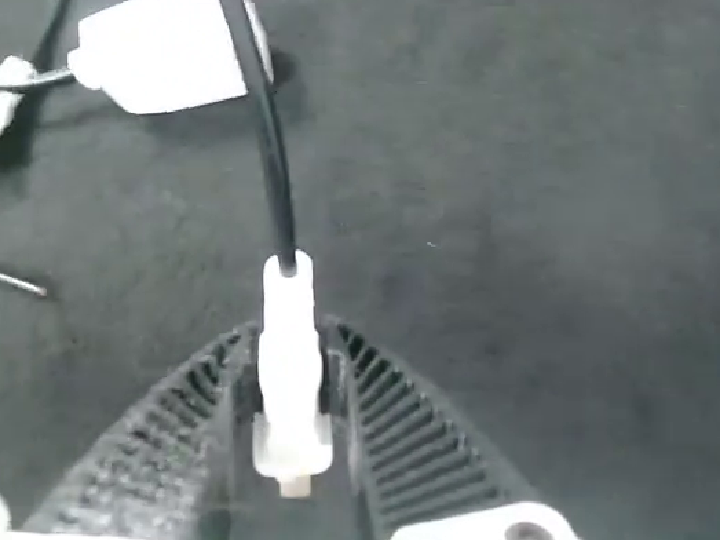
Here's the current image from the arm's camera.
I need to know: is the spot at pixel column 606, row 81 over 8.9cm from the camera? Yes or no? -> Yes
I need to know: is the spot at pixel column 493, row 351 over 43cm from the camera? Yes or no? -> No
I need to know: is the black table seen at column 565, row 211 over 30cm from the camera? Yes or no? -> No
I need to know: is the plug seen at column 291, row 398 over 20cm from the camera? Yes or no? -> No
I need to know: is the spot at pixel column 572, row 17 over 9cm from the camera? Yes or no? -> Yes
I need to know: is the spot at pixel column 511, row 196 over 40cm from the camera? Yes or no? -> No
